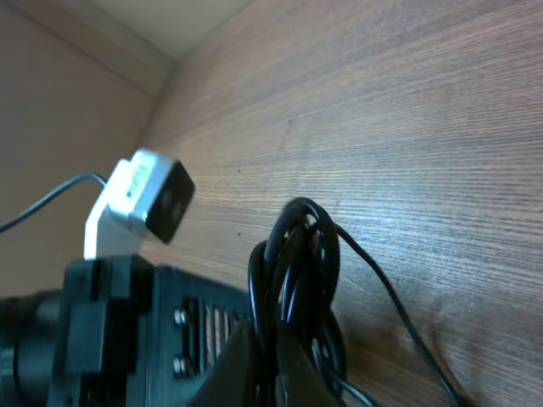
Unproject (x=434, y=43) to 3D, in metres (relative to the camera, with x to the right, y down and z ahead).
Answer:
(0.120, -0.118, 0.269)

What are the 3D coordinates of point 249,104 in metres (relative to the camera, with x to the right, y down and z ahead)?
(-0.029, -0.128, 0.474)

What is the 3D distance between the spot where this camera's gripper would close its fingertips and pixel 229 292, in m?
0.082

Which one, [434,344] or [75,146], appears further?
[75,146]

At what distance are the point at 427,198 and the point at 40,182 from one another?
0.800 metres

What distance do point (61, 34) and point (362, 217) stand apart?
32.61 inches

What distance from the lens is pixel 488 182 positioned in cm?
20.0

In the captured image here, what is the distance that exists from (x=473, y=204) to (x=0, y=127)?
2.817 feet

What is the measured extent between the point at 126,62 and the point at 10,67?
0.232 meters

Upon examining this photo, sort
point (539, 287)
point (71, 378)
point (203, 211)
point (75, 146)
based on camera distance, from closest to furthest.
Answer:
point (71, 378) → point (539, 287) → point (203, 211) → point (75, 146)

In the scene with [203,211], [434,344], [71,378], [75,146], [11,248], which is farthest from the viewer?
[75,146]

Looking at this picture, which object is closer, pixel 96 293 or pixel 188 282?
pixel 96 293

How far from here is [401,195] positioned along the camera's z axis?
0.239m

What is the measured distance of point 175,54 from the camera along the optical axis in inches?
34.64

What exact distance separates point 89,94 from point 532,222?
872 millimetres

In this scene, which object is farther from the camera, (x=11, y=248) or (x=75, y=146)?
(x=75, y=146)

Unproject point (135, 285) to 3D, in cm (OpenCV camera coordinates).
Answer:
(-5.9, 3.5, 15.6)

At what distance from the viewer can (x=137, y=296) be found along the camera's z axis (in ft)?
0.521

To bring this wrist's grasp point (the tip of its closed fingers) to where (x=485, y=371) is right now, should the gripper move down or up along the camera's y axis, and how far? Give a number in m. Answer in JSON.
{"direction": "down", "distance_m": 0.041}

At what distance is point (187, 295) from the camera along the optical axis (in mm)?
170

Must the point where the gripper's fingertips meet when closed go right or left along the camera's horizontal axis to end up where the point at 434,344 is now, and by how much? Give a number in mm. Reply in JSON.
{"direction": "right", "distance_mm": 85}

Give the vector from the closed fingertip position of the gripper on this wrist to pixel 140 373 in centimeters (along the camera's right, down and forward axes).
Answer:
(-5.3, 3.7, 5.8)

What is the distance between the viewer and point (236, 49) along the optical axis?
0.596 metres

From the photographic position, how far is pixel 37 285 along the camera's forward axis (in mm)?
771

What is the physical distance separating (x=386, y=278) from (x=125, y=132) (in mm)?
789

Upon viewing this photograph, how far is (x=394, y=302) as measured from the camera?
0.211 metres

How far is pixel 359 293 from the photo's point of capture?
23.3 centimetres
